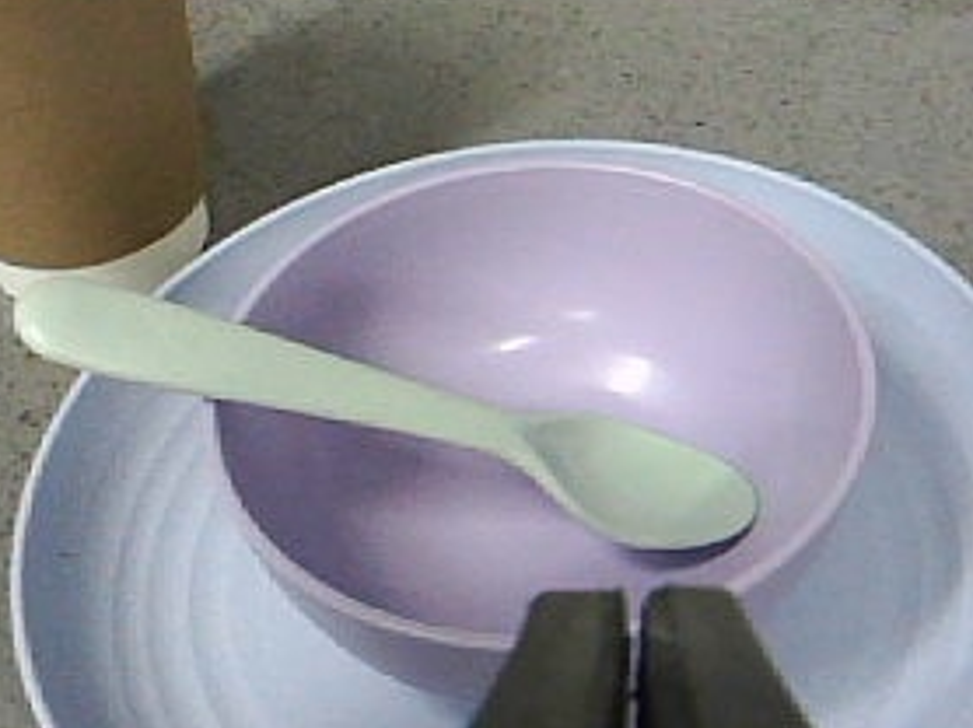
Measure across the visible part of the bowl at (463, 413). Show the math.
True size ≈ 13.3 cm
Opposite edges: (221, 467), (860, 325)
Size in the image = sqrt((860 - 221)^2 + (467 - 325)^2) = 655 px
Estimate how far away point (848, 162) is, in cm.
50.1
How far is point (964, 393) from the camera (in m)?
0.403
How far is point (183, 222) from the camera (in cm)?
46.7
